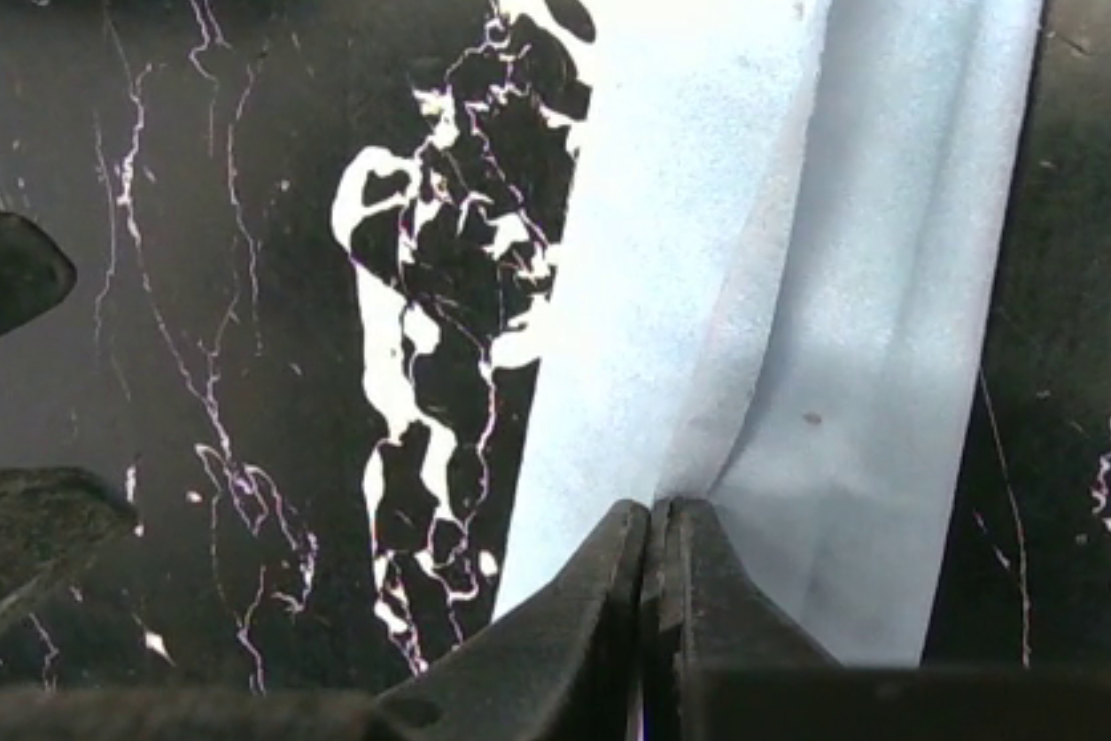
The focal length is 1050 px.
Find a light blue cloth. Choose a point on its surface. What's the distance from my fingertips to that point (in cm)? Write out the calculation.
Where the fingertips would meet: pixel (651, 518), depth ≈ 14.9 cm
Light blue cloth: pixel (769, 309), depth ≈ 15.2 cm
Forward = object depth - fingertip depth = 15.2 - 14.9 = 0.3 cm
Right of the fingertips ≈ 1.7 cm
Down from the fingertips ≈ -3.0 cm
Straight-line distance = √(forward² + right² + down²) = √(0.3² + 1.7² + (-3.0)²) = 3.5 cm
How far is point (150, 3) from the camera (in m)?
0.184
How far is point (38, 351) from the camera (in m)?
0.222
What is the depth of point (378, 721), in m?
0.033
